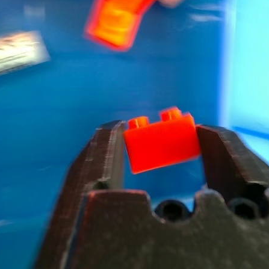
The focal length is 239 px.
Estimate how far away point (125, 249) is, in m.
0.049
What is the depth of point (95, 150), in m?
0.078
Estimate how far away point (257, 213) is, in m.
0.061
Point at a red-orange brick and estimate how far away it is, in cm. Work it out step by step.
Location: (162, 144)
Opposite edges: (126, 147), (195, 130)
Span in the image = √((195 - 126)² + (147 - 130)²) = 71 px
Real span ≈ 3.3 cm
Distance from the camera = focal length · real span / span in the image = 239 · 3.3 / 71 = 11.1 cm
